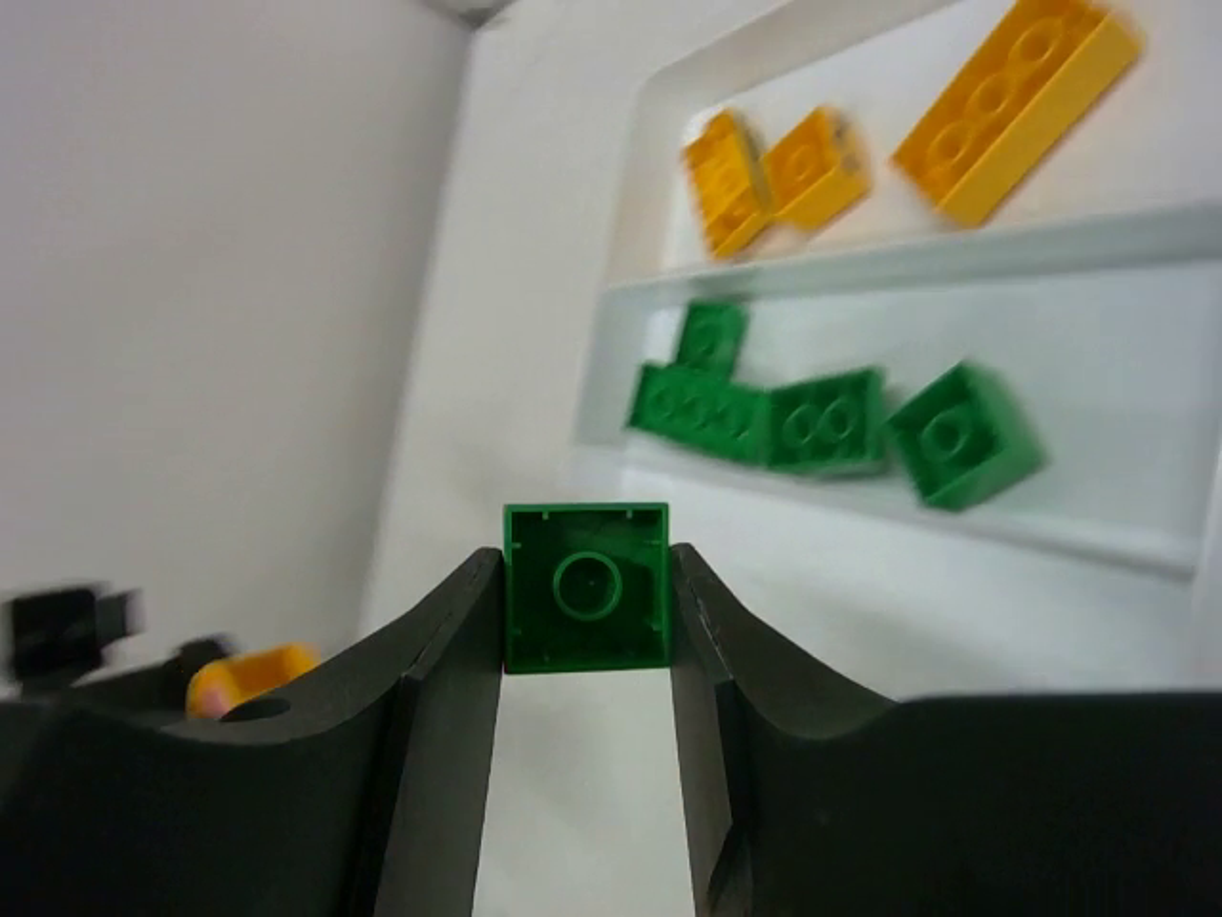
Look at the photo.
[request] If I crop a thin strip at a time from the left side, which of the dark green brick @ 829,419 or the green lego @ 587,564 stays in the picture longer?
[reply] the dark green brick
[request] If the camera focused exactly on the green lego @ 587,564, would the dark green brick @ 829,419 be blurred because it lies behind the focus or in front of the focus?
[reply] behind the focus
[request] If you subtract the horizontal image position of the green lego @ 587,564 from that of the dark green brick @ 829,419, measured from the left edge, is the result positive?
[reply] yes
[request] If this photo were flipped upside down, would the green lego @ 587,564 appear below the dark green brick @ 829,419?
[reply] no
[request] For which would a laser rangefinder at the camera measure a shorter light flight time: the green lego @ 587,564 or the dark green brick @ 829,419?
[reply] the green lego
